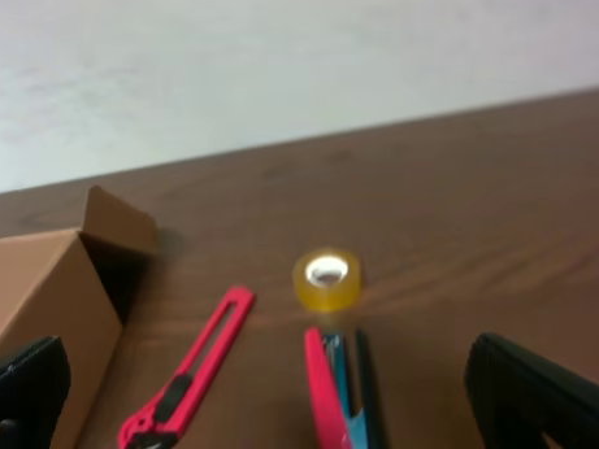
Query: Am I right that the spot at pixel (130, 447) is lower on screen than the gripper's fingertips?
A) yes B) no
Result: A
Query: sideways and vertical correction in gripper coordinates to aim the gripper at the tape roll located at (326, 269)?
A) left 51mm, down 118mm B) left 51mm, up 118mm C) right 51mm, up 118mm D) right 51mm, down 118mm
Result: D
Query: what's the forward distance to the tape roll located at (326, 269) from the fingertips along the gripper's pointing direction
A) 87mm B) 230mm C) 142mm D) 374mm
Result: B
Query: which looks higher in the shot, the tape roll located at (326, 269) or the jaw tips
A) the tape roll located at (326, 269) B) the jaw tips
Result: A
